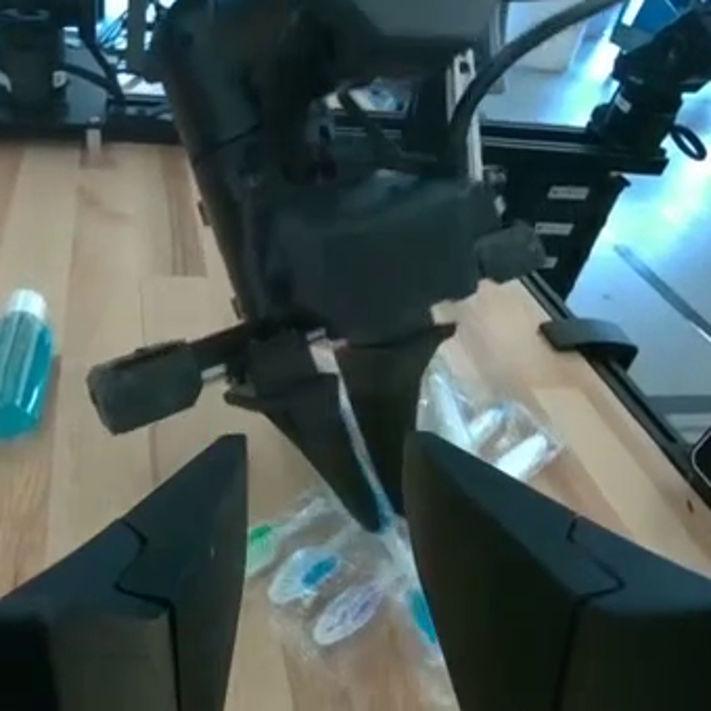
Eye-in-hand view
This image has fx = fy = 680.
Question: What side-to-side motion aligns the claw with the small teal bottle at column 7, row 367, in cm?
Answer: left by 13.8 cm

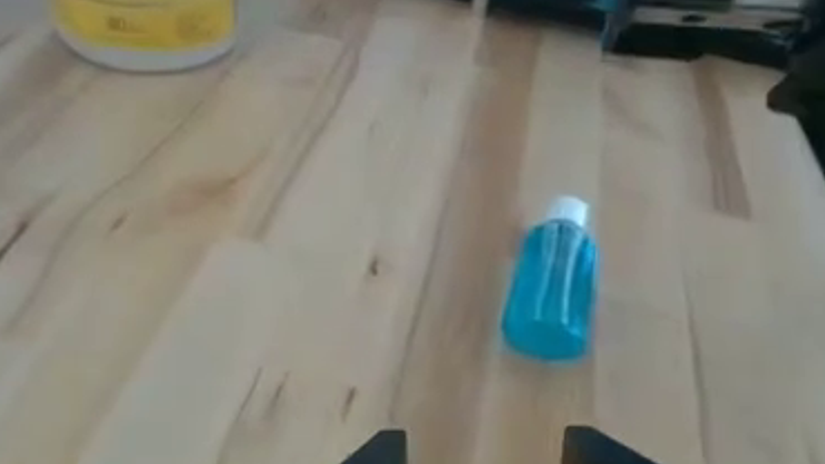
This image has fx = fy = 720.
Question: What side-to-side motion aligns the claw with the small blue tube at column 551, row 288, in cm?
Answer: right by 4.2 cm

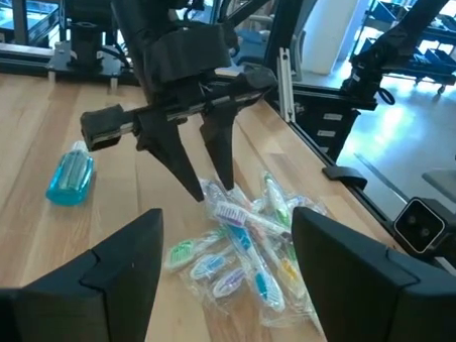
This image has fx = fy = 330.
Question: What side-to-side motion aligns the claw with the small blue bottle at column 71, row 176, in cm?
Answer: left by 14.1 cm

